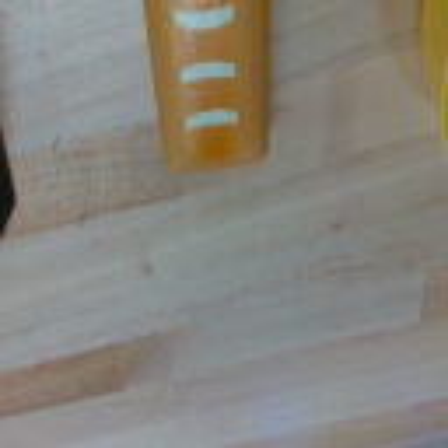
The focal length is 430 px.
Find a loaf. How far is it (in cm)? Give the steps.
Position in the image: (218, 82)
Edge pixels: (155, 85), (267, 85)
Span in pixels = 267 - 155 = 112 px
True span ≈ 4.6 cm
Distance from the camera = focal length * true span / span in pixels = 430 * 4.6 / 112 = 17.7 cm
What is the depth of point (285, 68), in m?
0.20
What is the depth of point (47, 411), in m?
0.31
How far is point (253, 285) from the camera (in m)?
0.27
